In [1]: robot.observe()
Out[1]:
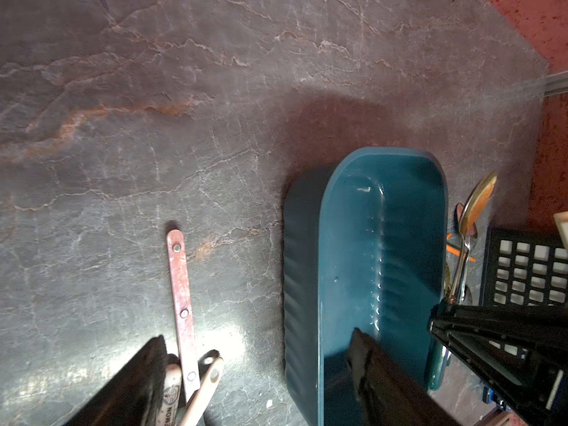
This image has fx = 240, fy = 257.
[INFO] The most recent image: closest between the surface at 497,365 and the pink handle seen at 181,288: the pink handle seen at 181,288
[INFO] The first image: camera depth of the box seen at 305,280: 185 mm
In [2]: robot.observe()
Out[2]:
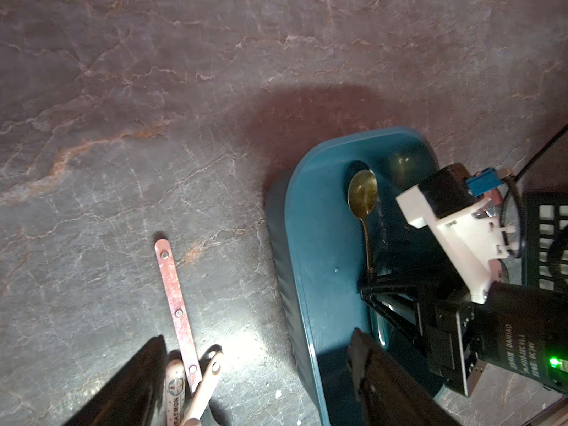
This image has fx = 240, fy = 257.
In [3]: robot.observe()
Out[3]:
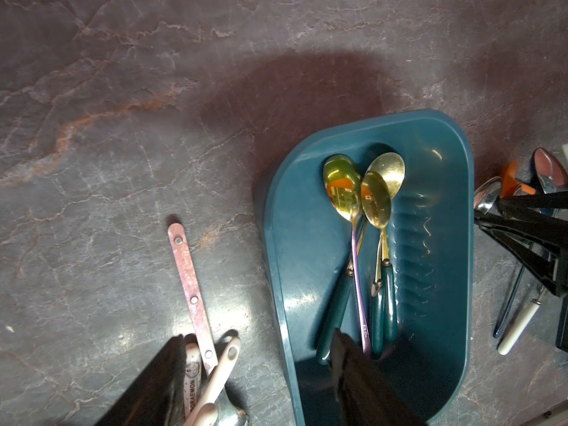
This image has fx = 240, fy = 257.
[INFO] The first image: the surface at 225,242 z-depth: 193 mm
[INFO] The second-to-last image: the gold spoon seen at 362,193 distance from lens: 266 mm
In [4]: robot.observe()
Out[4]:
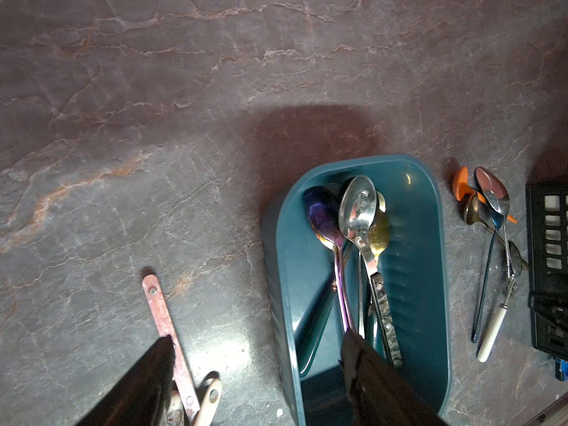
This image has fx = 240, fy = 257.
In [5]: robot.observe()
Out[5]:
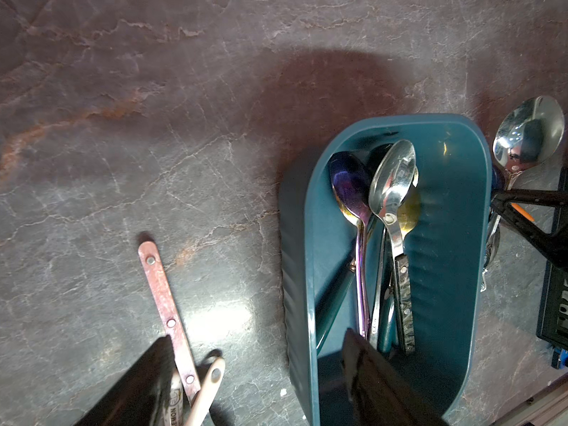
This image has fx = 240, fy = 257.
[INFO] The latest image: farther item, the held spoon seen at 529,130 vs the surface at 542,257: the surface at 542,257
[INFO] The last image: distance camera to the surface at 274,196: 196 mm
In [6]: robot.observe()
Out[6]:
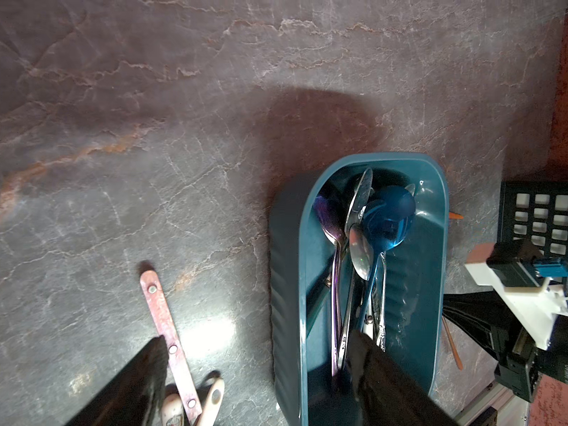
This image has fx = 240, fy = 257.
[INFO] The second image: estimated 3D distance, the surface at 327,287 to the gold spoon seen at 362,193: 101 mm
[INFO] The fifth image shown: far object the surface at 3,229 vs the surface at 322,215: the surface at 322,215
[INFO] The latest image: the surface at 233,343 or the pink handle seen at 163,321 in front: the pink handle seen at 163,321
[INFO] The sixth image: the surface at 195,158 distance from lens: 171 mm
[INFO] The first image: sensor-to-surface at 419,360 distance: 267 mm
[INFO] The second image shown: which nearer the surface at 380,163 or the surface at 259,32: the surface at 259,32
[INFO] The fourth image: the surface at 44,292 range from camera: 155 mm
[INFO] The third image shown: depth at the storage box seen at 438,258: 232 mm
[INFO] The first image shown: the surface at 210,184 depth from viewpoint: 182 mm
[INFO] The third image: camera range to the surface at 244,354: 216 mm
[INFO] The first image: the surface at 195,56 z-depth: 168 mm
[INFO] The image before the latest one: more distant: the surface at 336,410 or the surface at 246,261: the surface at 336,410
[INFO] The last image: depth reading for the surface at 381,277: 261 mm
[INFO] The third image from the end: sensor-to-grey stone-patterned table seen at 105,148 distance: 168 mm
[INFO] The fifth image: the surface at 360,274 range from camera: 235 mm
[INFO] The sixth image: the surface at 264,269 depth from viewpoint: 214 mm
